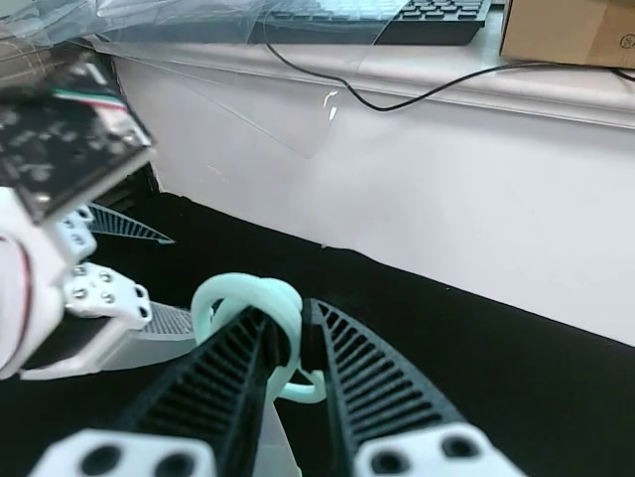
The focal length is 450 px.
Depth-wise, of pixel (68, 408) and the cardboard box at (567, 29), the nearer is the cardboard box at (567, 29).
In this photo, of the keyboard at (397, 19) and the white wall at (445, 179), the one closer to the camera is the keyboard.
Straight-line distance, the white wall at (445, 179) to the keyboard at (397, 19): 159 mm.
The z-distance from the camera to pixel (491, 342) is 489 mm.
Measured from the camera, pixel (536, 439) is 405 mm away.
